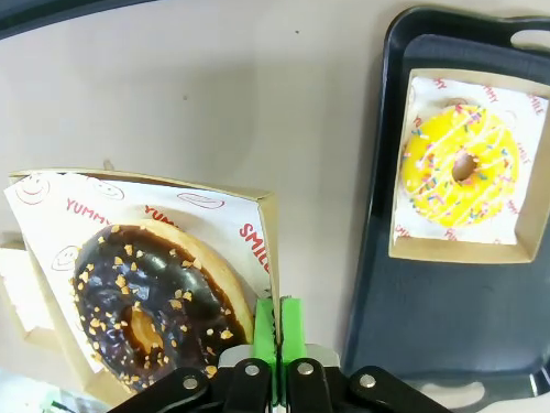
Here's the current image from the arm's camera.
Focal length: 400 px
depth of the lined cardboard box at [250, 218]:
14 cm
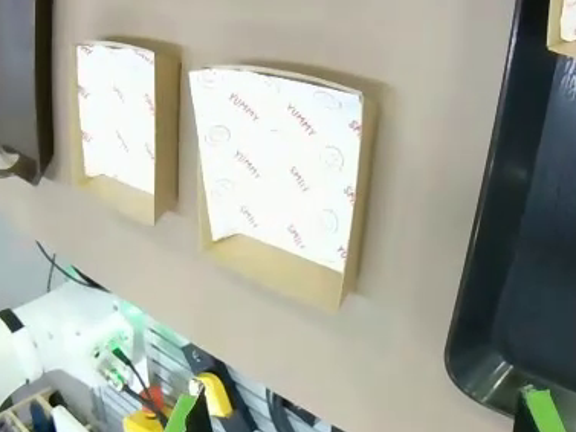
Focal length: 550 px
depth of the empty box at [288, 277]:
39 cm
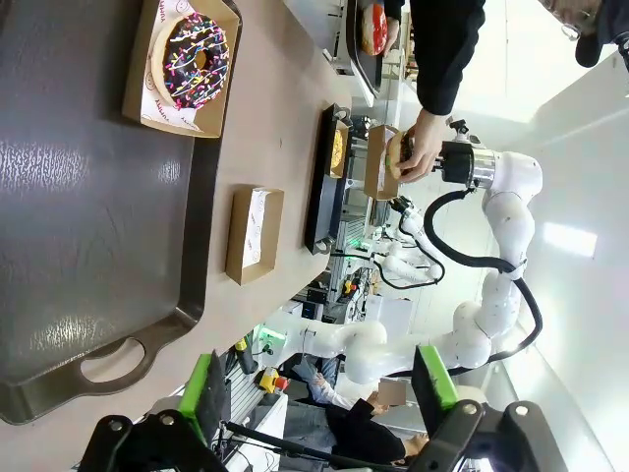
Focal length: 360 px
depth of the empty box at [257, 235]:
61 cm
